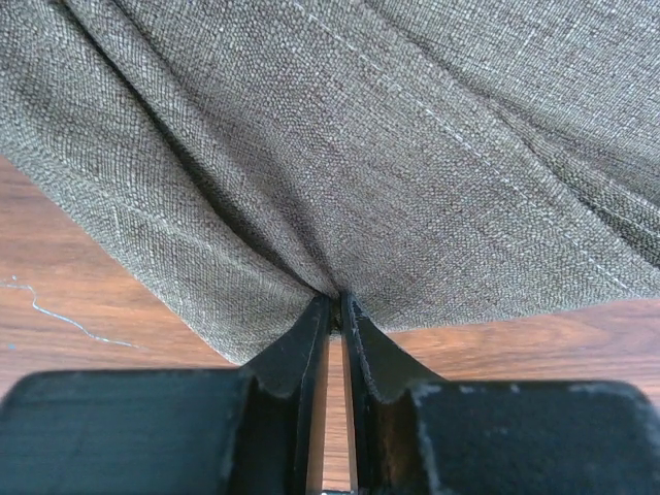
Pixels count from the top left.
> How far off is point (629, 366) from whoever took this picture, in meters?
0.177 m
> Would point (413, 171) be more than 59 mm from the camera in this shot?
yes
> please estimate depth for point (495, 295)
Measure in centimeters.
13.1 cm
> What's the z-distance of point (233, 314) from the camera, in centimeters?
14.3 cm
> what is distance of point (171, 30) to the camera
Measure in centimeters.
9.4 cm
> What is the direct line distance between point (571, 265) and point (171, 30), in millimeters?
122 mm
